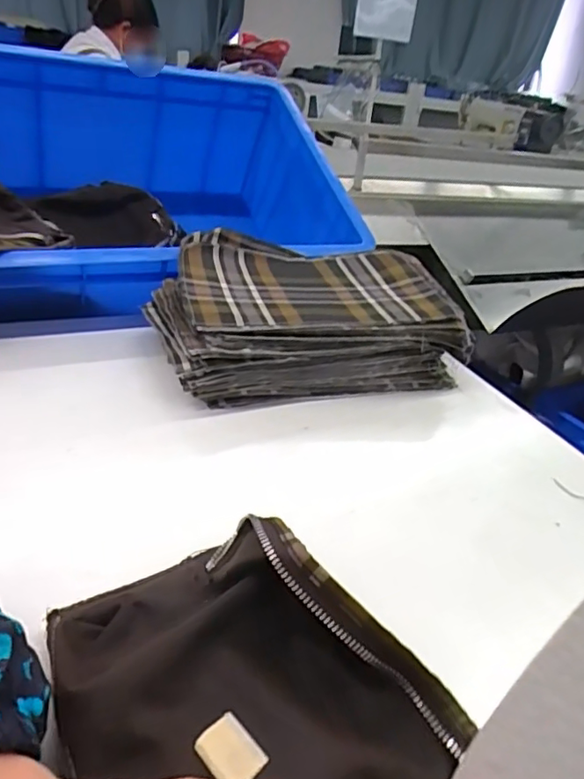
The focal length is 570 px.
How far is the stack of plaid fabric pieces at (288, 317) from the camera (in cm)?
56.9
